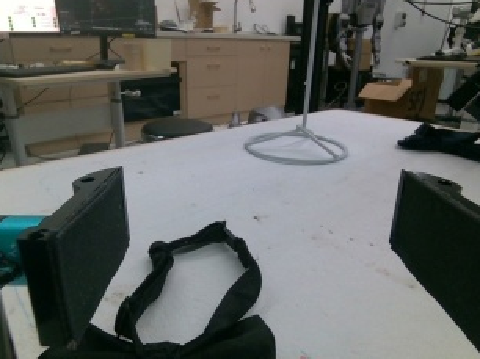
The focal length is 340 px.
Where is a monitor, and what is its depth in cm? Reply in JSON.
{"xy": [107, 10], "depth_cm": 177.2}
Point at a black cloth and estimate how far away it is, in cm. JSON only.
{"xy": [432, 138], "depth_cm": 47.1}
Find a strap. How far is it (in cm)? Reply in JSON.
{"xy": [239, 300], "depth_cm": 17.1}
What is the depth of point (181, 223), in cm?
27.3
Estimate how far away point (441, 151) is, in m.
0.465
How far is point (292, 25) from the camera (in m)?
3.698
